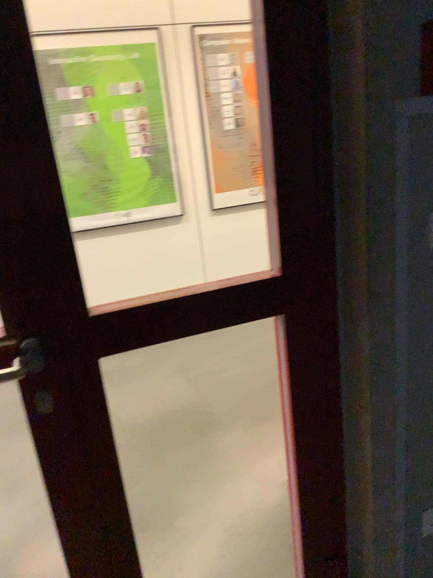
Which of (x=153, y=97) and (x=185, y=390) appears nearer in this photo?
(x=185, y=390)

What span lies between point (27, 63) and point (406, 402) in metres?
1.06

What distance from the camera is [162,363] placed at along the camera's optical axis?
317cm

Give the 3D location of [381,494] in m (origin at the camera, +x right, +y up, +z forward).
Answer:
(0.42, -0.53, 1.20)

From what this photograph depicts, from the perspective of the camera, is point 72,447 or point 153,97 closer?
point 72,447

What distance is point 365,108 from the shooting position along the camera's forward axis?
3.03 ft

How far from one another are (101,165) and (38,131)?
2.69m

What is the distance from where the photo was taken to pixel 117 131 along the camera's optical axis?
3371mm

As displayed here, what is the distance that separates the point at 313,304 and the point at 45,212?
593 mm

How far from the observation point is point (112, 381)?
118 inches

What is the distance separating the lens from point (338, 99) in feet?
3.10

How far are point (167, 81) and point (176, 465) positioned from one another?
2.59 meters

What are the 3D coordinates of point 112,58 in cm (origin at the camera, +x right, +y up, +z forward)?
(-70, 153, 327)

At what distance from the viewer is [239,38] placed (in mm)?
3420

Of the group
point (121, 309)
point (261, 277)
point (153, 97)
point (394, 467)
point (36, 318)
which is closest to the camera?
point (36, 318)

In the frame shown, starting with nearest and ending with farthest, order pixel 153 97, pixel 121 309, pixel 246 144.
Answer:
pixel 121 309 < pixel 153 97 < pixel 246 144

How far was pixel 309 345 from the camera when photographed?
110 centimetres

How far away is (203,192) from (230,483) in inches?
90.1

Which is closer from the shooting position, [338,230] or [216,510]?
[338,230]

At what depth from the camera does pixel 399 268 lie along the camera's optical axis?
1027 millimetres

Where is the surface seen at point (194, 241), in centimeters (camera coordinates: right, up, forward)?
(-17, 32, 379)

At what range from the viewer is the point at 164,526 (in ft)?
6.04

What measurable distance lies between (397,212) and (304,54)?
14.3 inches
